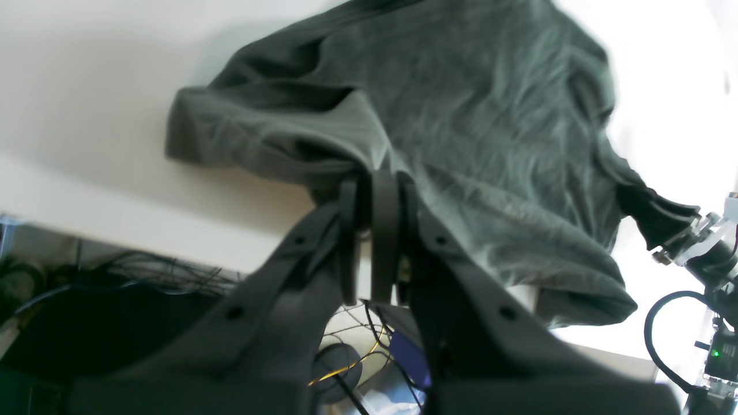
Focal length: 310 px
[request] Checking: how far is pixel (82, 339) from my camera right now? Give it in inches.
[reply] 21.2
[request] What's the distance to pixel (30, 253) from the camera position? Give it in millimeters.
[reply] 711
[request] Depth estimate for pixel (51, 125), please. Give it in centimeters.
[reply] 18.9
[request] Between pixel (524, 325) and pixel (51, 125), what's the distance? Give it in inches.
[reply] 10.7
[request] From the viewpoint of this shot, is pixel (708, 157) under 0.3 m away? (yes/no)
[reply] no
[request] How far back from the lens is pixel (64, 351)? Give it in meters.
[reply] 0.500
